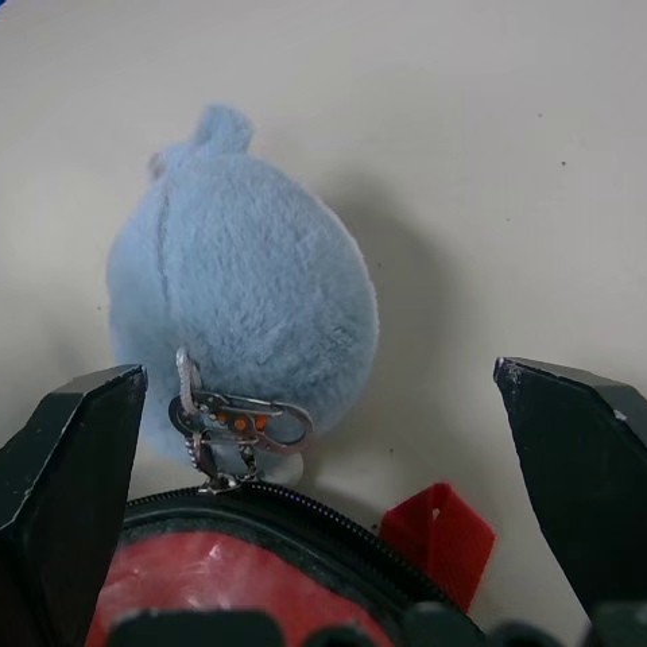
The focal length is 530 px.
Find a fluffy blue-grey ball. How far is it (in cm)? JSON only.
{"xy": [239, 317], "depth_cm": 11.1}
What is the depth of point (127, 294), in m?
0.126
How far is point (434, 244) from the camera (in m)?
0.167
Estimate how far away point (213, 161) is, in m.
0.130
